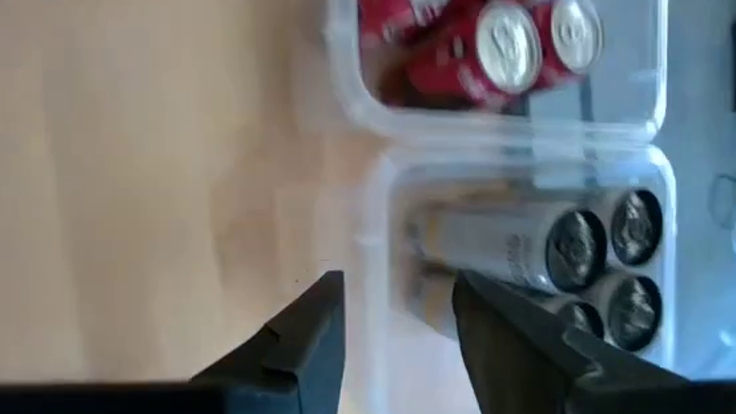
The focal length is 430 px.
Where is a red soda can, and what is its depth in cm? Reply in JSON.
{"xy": [567, 19], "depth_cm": 28.9}
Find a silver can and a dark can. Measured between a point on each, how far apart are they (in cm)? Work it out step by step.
Silver can: pixel (626, 298), depth ~ 29.2 cm
Dark can: pixel (535, 244), depth ~ 26.5 cm
Offset in the image plane ~ 8.3 cm
Depth offset = 29.2 - 26.5 = 2.7 cm
Straight-line distance = sqrt(offset in the image plane**2 + depth offset**2) = sqrt(8.3**2 + 2.7**2) = 8.7 cm
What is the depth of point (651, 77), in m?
0.321
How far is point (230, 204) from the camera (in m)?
0.321
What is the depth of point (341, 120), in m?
0.354
